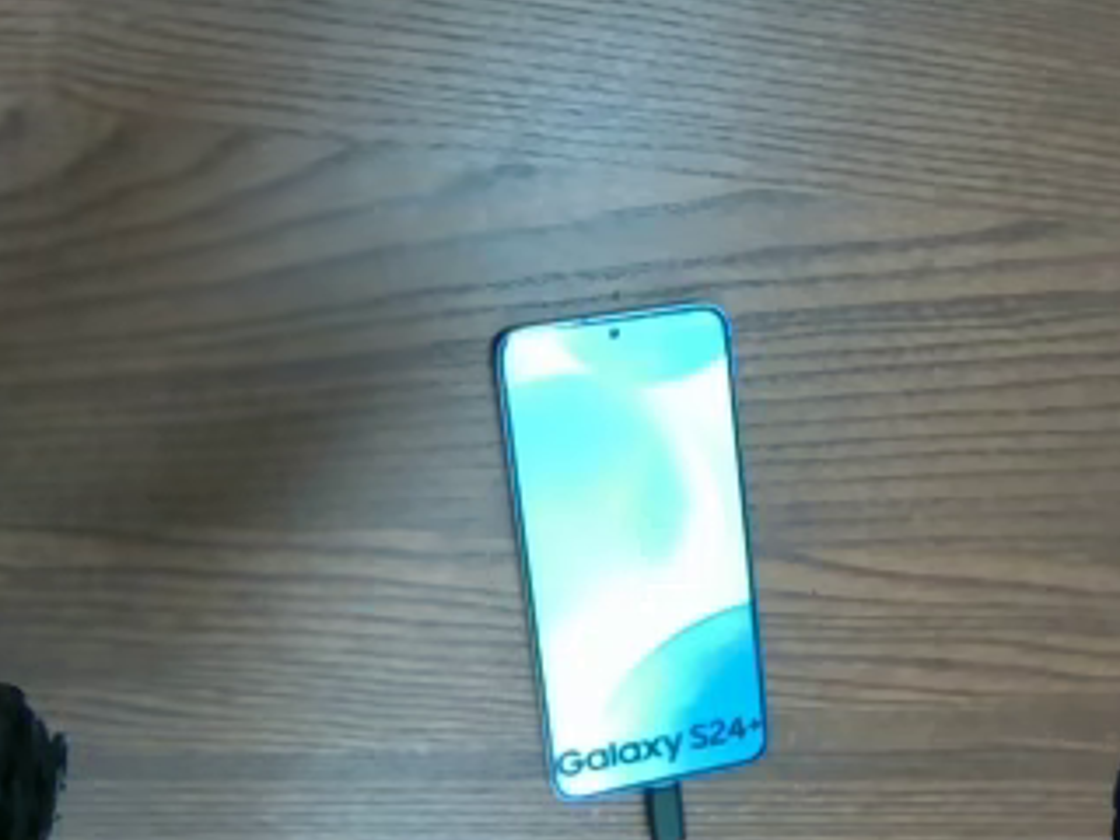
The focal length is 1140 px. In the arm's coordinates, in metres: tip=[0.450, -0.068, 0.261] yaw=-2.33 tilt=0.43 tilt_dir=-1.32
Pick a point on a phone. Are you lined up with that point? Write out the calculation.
Phone: pixel (617, 400)
Going straight down, the gripper lands at: (390, 377)
Offset right in the image: about 0.070 m
Offset up in the image: about -0.007 m
Image right, in the arm's axes = (cos(yaw), sin(yaw)) = (cos(-2.33), sin(-2.33)) = (-0.688, -0.725)
Image up, in the arm's axes = (-sin(yaw), cos(yaw)) = (0.725, -0.688)
Move = offset right * image right + offset up * image up = 0.070 * (-0.688, -0.725) + (-0.007) * (0.725, -0.688) = (-0.053, -0.046) m
Goal = tip + move = (0.450, -0.068) + (-0.053, -0.046) = (0.397, -0.114) m
Length of the move = sqrt((-0.053)^2 + (-0.046)^2) = 0.070 m
Lined up (within 0.02 m)? 0.070 >= 0.02, so no
